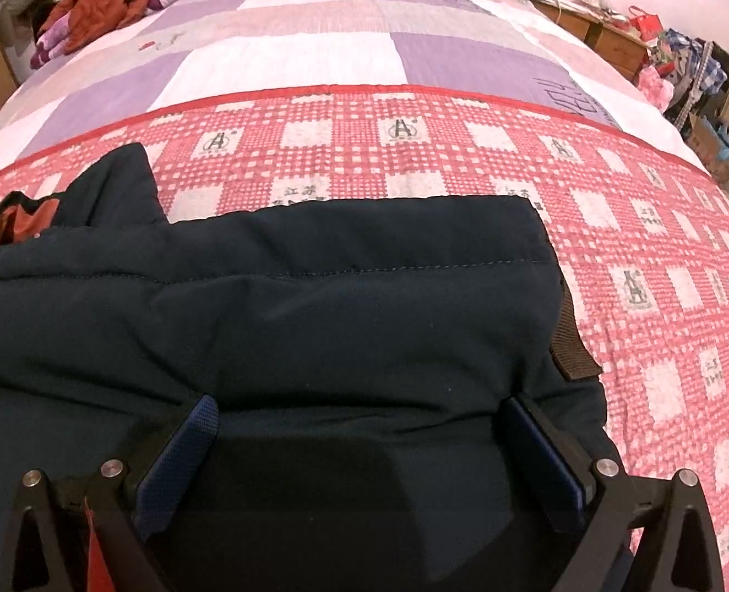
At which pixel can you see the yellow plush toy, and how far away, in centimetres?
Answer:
I don't see the yellow plush toy anywhere in the frame.
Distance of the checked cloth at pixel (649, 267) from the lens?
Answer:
~20.3cm
